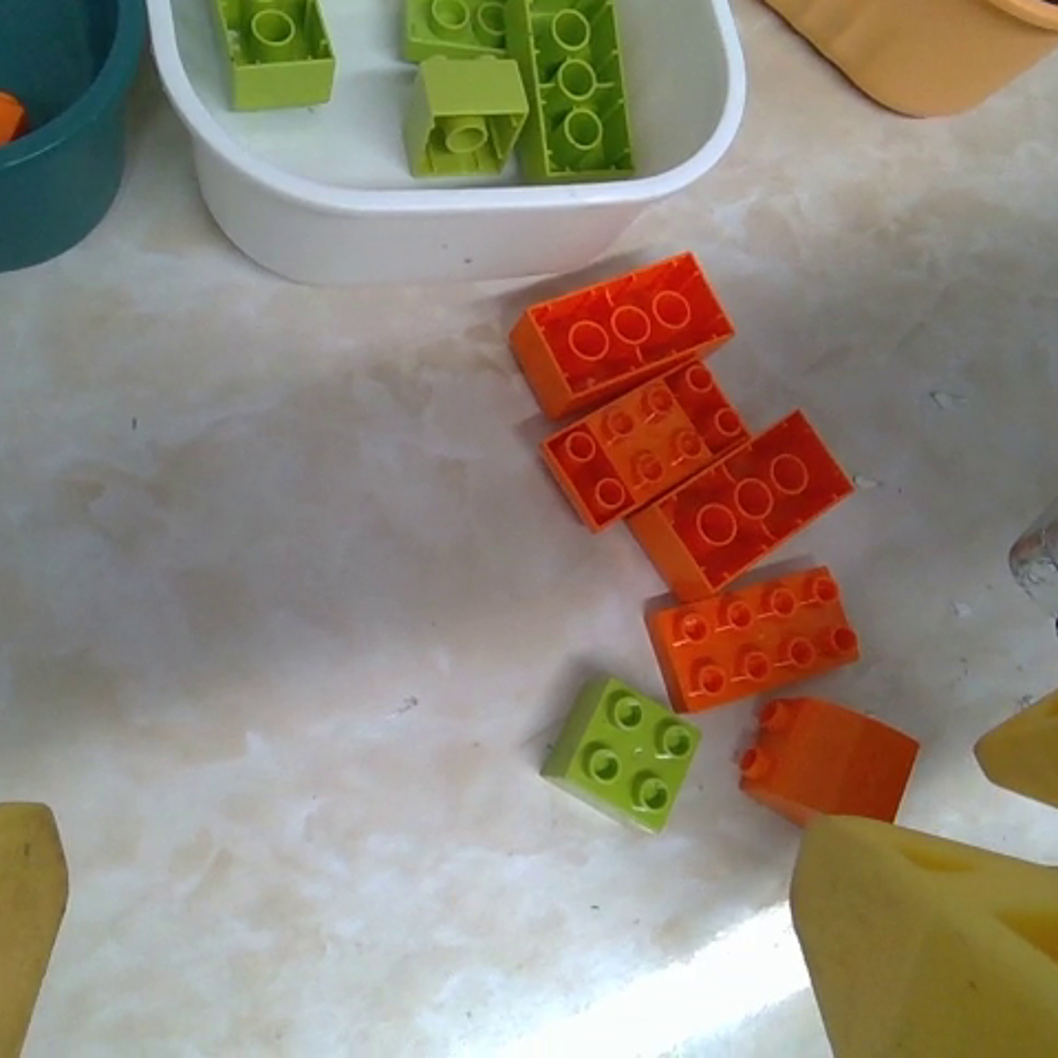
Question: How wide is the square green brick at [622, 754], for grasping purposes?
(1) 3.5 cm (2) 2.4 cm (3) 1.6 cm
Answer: (1) 3.5 cm

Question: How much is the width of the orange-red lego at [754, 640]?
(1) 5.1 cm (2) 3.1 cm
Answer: (2) 3.1 cm

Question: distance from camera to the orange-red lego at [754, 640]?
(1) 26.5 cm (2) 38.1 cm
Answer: (1) 26.5 cm

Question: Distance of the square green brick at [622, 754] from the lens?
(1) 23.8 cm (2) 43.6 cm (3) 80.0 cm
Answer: (1) 23.8 cm

